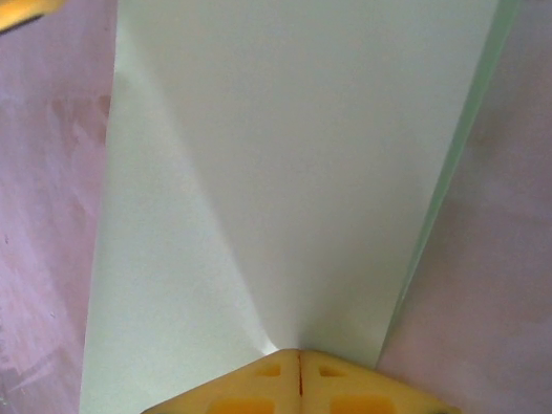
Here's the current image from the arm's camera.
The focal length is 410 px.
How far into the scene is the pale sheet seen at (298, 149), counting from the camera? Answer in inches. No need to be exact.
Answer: 3 inches
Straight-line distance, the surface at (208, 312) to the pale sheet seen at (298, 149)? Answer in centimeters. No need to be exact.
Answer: 6 centimeters
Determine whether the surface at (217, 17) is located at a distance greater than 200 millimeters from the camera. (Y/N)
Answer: N
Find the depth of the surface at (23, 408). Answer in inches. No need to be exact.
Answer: 11 inches
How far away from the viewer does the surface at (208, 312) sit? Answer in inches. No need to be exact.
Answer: 5 inches
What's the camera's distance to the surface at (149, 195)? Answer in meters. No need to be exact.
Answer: 0.12 meters
